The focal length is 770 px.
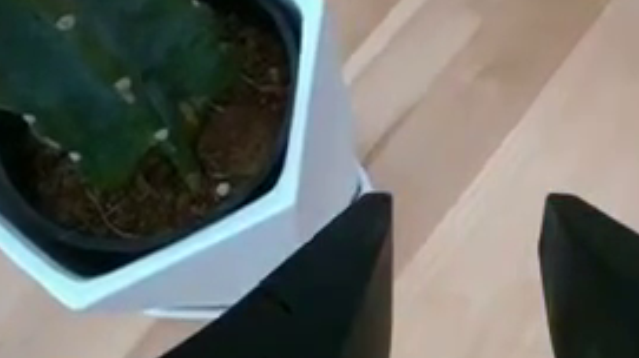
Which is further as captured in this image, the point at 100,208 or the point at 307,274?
the point at 100,208

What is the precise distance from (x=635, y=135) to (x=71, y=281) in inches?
10.67

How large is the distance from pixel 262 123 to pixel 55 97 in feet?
0.24

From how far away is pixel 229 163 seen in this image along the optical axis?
0.880 feet

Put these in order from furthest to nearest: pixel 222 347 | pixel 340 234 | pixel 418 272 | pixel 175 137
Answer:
pixel 418 272
pixel 175 137
pixel 340 234
pixel 222 347

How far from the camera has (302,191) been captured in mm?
251

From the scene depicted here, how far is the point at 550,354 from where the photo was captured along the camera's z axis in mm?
344

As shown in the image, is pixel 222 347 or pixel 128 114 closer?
pixel 222 347

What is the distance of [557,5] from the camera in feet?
1.31

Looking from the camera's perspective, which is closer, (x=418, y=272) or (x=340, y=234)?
(x=340, y=234)

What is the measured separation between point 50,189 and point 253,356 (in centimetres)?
22.9

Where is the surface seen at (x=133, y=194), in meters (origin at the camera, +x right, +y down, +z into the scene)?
(-0.062, 0.005, 0.268)

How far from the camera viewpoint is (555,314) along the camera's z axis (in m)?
0.10

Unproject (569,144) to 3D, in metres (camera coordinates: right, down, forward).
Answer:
(0.126, -0.017, 0.374)

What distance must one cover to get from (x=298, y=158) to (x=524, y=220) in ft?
0.54

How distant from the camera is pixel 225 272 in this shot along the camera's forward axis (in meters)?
0.27

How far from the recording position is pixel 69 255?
261 millimetres

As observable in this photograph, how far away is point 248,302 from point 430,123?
1.059ft

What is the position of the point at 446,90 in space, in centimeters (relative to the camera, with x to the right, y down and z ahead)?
(6.7, -4.7, 39.5)

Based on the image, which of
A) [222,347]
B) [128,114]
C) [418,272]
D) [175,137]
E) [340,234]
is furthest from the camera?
[418,272]

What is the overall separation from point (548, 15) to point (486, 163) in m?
0.09

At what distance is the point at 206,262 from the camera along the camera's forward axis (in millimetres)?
253

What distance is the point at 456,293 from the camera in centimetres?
36.0
